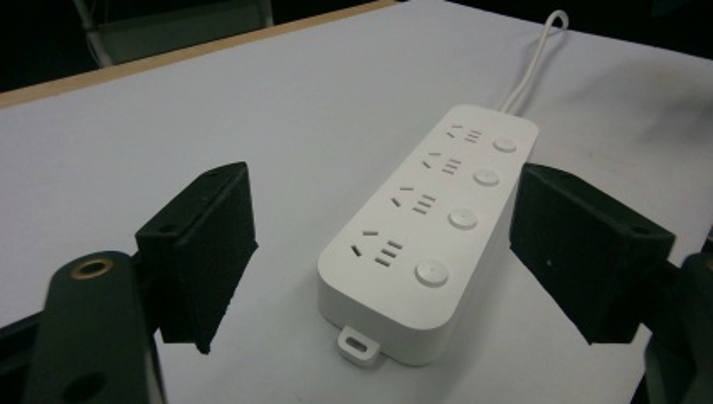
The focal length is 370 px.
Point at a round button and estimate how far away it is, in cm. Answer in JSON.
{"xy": [431, 271], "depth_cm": 16.9}
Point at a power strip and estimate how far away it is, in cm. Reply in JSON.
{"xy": [402, 260], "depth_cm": 17.6}
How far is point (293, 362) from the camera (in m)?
0.169
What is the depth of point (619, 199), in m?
0.255
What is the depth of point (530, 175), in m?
0.099
